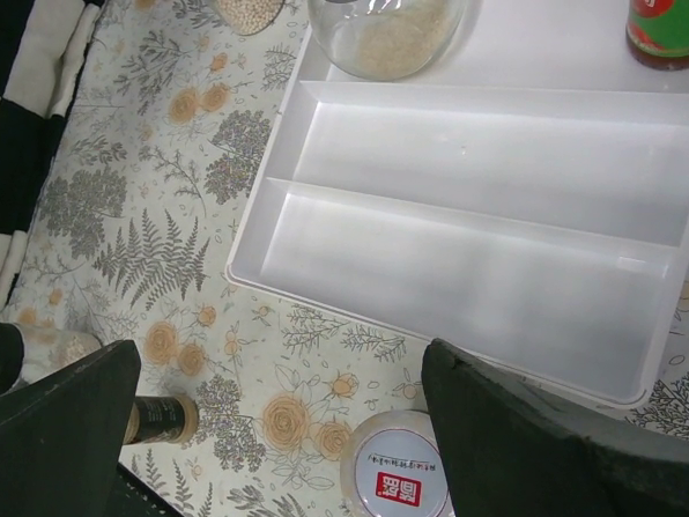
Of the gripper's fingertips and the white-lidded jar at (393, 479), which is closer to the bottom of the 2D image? The white-lidded jar at (393, 479)
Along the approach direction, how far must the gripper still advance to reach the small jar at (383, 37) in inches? 9.9 in
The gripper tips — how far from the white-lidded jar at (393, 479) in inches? 4.7 in
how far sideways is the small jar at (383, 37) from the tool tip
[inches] Right by 2.7 in
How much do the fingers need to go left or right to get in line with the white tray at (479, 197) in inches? Right by 5.2 in
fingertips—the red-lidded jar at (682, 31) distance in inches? 10.9 in
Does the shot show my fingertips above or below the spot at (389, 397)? Above
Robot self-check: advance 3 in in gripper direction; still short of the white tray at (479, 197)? Yes
